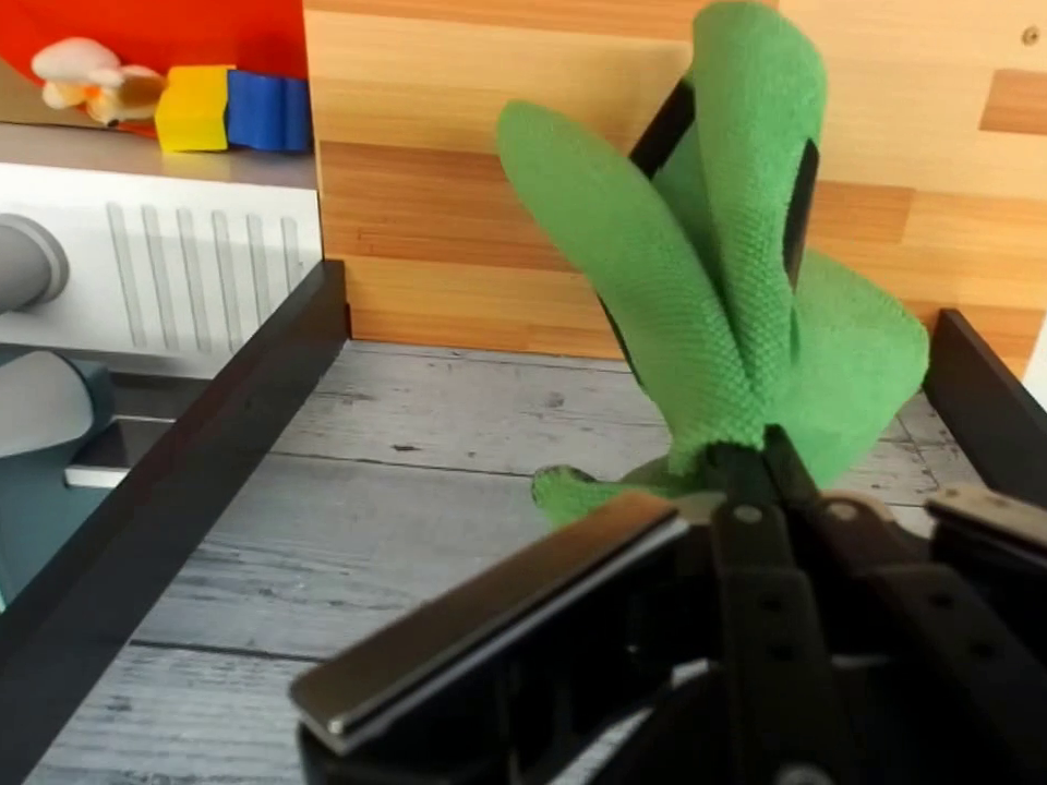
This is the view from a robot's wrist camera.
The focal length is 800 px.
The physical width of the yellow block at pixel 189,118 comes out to 3.8 centimetres.
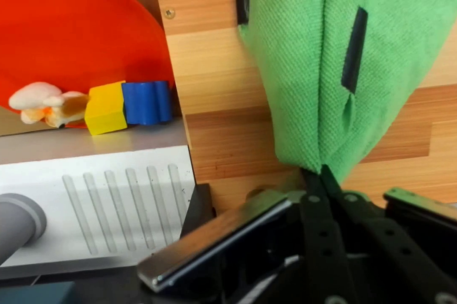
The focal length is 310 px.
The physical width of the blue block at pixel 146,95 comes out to 4.3 centimetres.
